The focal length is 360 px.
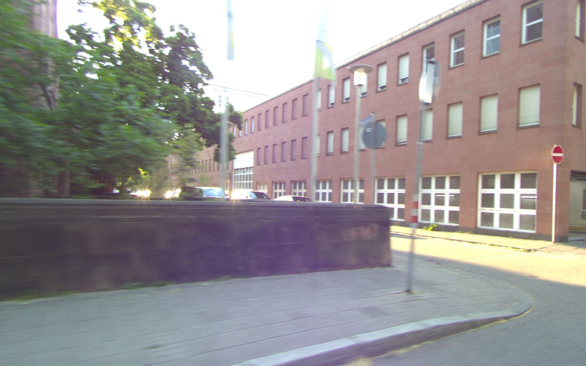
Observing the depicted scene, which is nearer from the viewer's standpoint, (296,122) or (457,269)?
(457,269)

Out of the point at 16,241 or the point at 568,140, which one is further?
the point at 568,140

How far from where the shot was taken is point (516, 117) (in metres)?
13.7

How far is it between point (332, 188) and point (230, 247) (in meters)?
17.7

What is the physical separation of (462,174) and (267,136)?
725 inches

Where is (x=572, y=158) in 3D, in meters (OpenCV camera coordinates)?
(10.12, -0.87, 13.03)

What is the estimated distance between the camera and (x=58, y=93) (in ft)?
26.6

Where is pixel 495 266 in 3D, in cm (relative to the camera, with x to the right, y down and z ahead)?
(457, 181, 800)

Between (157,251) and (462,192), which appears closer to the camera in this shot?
(157,251)

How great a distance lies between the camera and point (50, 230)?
4328 mm

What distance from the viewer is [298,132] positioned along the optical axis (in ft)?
87.4

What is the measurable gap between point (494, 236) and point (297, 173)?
1526 cm

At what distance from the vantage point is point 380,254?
7.10 metres

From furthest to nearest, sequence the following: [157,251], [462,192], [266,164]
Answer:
[266,164], [462,192], [157,251]

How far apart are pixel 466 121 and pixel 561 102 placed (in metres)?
3.22

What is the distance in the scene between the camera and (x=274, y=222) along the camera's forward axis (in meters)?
5.91

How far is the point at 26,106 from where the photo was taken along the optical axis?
22.6 ft

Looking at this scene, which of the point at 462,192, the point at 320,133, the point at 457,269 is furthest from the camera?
the point at 320,133

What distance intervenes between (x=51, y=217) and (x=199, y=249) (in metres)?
1.89

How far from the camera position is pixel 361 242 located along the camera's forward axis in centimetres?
688

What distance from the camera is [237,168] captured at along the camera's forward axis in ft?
120

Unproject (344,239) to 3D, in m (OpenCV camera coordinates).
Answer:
(0.97, 1.03, 6.65)

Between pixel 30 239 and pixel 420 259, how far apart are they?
745 centimetres
